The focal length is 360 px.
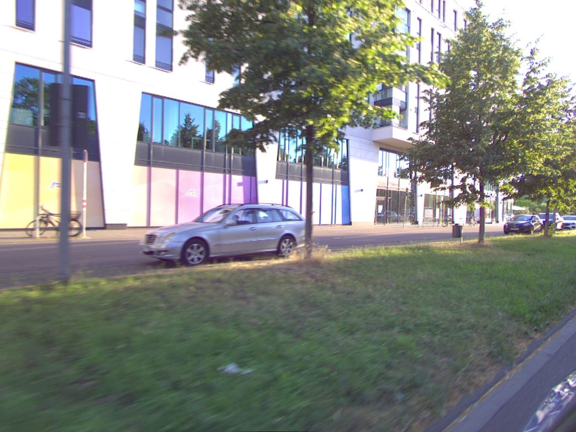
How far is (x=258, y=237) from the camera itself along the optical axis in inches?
367

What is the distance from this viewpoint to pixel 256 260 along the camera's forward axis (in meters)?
8.51

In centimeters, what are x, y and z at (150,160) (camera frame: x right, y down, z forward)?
(-724, -281, 1858)

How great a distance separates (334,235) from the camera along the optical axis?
18.7 meters

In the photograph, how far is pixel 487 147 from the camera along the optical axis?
13.9 metres

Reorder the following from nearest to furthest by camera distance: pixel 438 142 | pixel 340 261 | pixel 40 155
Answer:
1. pixel 340 261
2. pixel 438 142
3. pixel 40 155

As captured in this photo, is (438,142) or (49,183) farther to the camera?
(49,183)

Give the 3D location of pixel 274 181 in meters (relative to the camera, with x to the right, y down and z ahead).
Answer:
(-0.93, -2.20, 24.14)

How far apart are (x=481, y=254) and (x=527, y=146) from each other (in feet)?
14.4

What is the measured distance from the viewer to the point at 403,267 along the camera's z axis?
8.26 m

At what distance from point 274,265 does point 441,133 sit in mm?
9801

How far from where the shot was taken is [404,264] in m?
8.62

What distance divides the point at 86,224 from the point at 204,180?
6663 mm

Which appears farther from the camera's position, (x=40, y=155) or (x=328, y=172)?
(x=328, y=172)

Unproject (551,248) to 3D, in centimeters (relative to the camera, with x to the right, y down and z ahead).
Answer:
(989, 119, 1374)

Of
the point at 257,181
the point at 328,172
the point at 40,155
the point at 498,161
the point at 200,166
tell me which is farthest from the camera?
the point at 328,172

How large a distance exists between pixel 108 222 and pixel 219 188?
664cm

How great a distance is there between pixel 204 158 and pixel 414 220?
24.6 meters

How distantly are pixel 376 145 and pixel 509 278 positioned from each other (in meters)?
26.4

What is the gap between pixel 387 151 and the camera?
3349 cm

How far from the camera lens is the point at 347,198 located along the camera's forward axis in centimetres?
2972

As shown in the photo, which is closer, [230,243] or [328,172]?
[230,243]

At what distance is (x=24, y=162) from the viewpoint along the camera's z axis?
14967 millimetres
